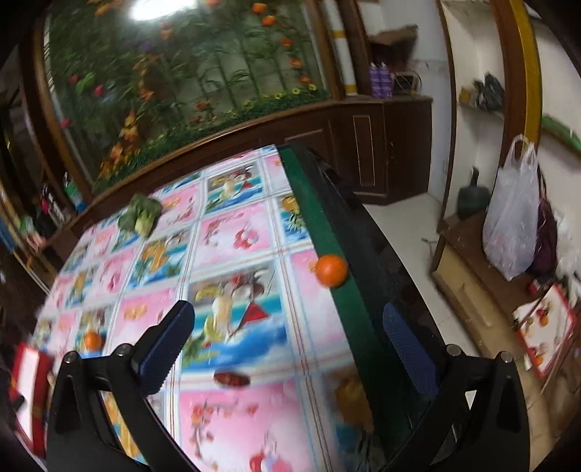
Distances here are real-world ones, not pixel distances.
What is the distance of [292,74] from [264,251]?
122.5 centimetres

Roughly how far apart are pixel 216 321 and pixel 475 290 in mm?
846

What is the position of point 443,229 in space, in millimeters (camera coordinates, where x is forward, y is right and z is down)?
(1067, 900, -59)

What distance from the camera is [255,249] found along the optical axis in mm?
305

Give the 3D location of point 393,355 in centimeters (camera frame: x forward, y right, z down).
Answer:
(15.8, 9.1, 10.0)

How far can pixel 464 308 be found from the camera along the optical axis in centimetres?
66.5

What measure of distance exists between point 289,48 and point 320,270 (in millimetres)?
1333

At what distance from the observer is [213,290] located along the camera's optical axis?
0.267 metres

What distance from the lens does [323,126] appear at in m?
1.173

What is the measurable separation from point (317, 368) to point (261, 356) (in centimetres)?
5.5

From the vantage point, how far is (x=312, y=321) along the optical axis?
0.207 meters

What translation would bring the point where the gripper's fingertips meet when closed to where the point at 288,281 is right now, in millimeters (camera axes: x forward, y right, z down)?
(122, -1, 11)

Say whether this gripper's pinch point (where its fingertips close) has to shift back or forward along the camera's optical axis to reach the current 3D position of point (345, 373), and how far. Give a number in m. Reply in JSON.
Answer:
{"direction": "forward", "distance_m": 0.030}

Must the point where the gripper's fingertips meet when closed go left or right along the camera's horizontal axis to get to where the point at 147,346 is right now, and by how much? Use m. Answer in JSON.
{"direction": "left", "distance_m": 0.054}

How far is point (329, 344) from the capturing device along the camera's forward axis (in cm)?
18.5

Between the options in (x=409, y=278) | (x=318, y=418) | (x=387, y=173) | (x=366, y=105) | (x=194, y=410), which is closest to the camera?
(x=318, y=418)

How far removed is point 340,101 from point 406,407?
135.6 centimetres

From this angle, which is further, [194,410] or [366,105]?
[366,105]

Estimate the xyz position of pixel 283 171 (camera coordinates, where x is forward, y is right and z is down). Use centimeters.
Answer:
(45.7, -0.9, -14.2)

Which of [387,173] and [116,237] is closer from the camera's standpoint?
[116,237]

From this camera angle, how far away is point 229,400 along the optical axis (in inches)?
6.32

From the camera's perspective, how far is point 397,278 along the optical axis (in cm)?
21.5

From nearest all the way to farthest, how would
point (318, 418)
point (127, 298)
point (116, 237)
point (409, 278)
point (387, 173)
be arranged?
point (318, 418), point (409, 278), point (127, 298), point (116, 237), point (387, 173)

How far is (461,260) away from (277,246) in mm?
749

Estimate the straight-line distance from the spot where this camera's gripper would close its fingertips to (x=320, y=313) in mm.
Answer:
95

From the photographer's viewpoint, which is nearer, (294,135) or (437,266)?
(437,266)

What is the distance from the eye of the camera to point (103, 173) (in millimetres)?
1093
